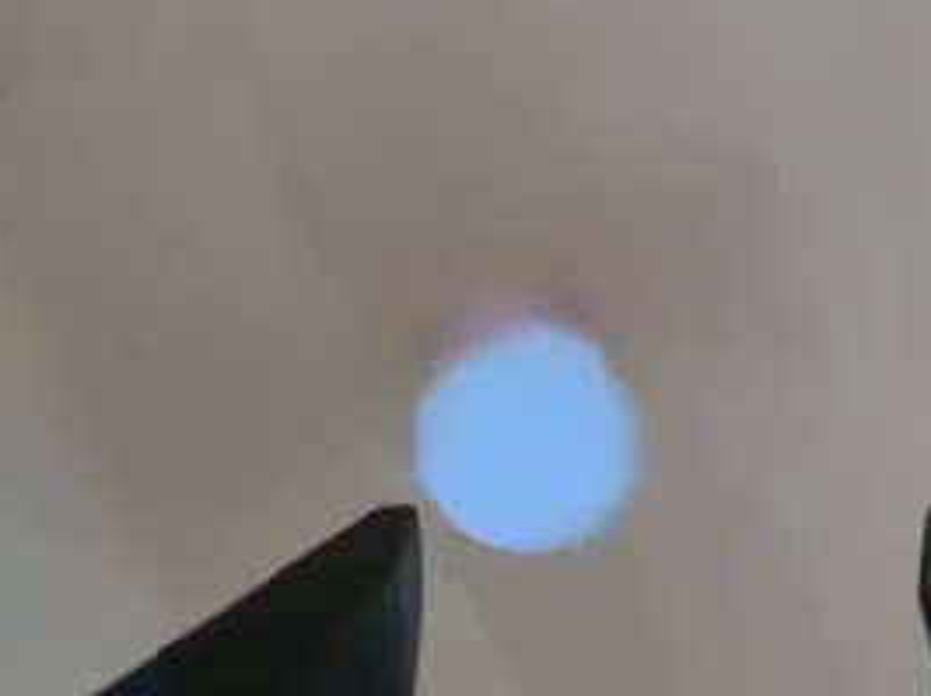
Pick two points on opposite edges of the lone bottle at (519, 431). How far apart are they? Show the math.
Actual size: about 2.7 cm
Endpoints: (414, 431), (638, 431)
Size in pixels = 638 - 414 = 224 px
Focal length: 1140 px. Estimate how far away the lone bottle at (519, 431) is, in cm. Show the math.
Distance = focal length * actual size / size in pixels = 1140 * 2.7 / 224 = 13.7 cm
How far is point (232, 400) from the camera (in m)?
0.191
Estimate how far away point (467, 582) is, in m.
0.201
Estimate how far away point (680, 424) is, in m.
0.198
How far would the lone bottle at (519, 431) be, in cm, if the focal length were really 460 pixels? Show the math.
Distance = focal length * actual size / size in pixels = 460 * 2.7 / 224 = 5.5 cm
